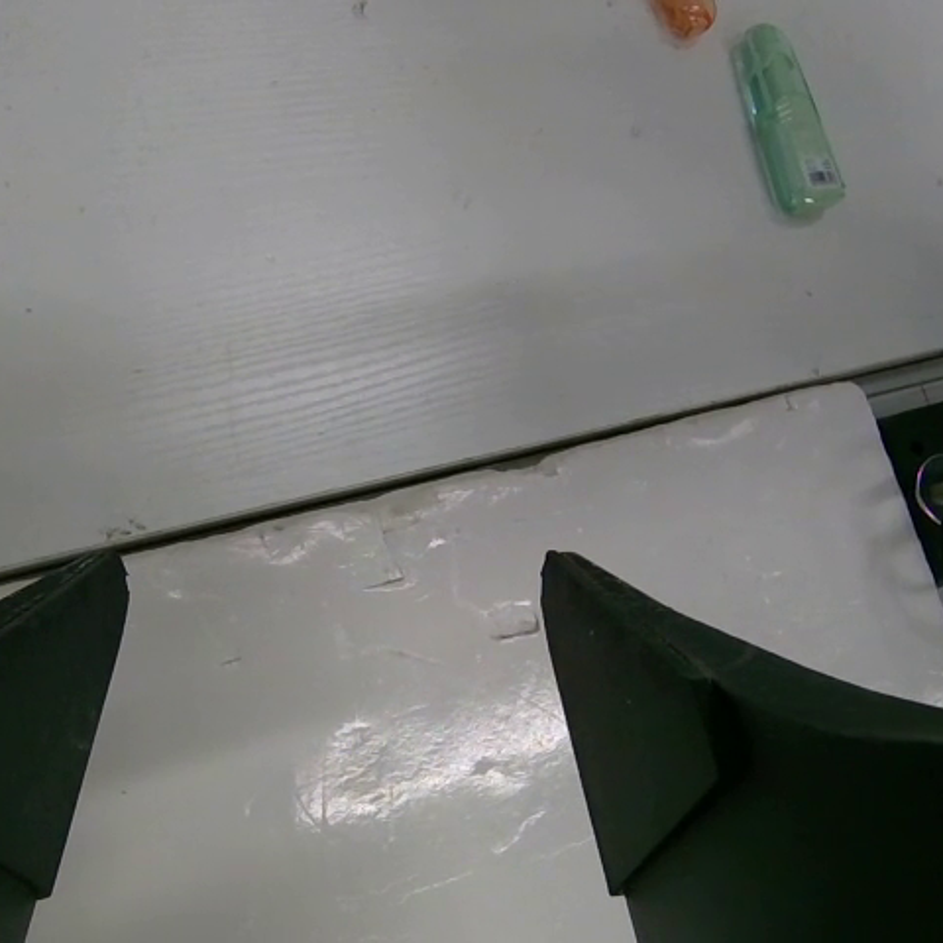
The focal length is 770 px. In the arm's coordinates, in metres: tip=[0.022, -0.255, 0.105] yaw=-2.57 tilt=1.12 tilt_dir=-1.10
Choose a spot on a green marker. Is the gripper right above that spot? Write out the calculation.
Green marker: at (798, 162)
Going straight down, the gripper lands at: (273, 601)
Error right in the picture ≈ 0.208 m
Error up in the picture ≈ 0.178 m
Picture right, in the arm's axes = (cos(yaw), sin(yaw)) = (cos(-2.57), sin(-2.57)) = (-0.841, -0.541)
Picture up, in the arm's axes = (-sin(yaw), cos(yaw)) = (0.541, -0.841)
Move = error right × picture right + error up × picture up = 0.208 × (-0.841, -0.541) + 0.178 × (0.541, -0.841) = (-0.079, -0.262) m
Goal = tip + move = (0.022, -0.255) + (-0.079, -0.262) = (-0.057, -0.517) m
Distance to move = √((-0.079)² + (-0.262)²) = 0.274 m
Lined up (within 0.02 m)? 0.274 ≥ 0.02, so no
